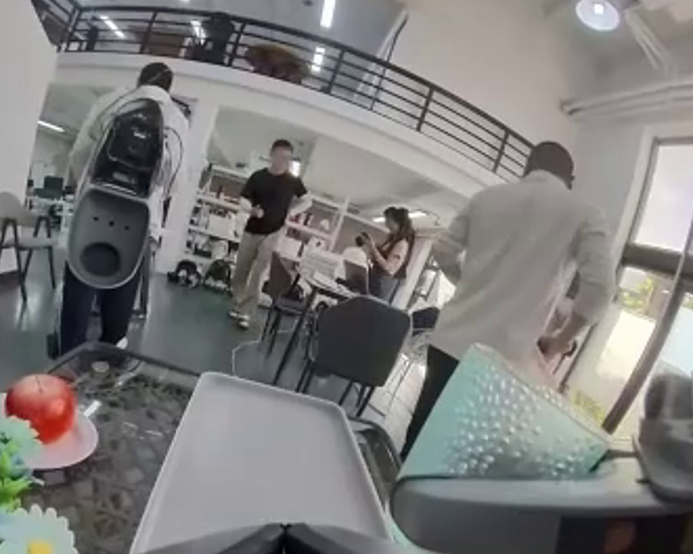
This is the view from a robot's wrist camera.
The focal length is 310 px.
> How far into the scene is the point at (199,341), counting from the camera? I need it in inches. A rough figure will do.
84 in
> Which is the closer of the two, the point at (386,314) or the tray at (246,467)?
The tray at (246,467)
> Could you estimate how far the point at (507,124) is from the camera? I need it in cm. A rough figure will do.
496 cm
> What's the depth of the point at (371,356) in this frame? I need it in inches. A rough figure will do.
57 in
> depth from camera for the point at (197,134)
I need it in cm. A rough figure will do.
376 cm
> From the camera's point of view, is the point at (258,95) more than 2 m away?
Yes
